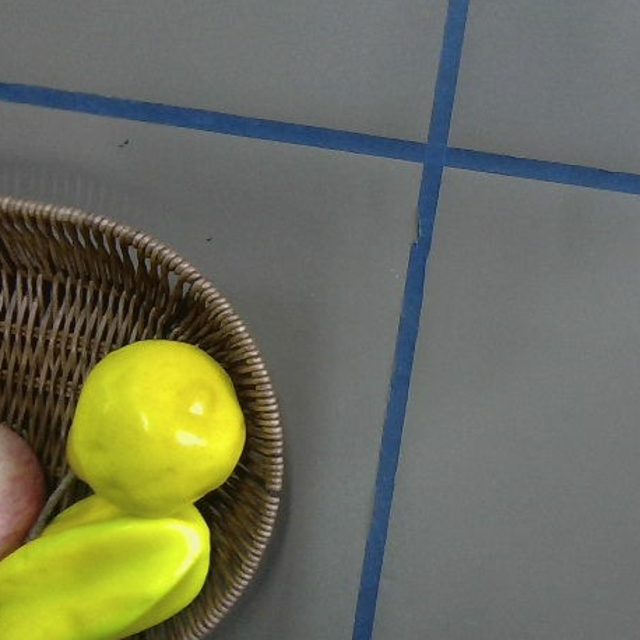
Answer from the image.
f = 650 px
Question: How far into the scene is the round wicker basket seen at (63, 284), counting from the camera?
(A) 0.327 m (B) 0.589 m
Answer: A

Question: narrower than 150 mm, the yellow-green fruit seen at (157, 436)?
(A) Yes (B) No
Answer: A

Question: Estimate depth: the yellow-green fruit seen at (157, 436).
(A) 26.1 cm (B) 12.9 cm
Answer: A

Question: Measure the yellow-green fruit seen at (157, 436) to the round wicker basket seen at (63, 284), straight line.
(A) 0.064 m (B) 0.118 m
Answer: B

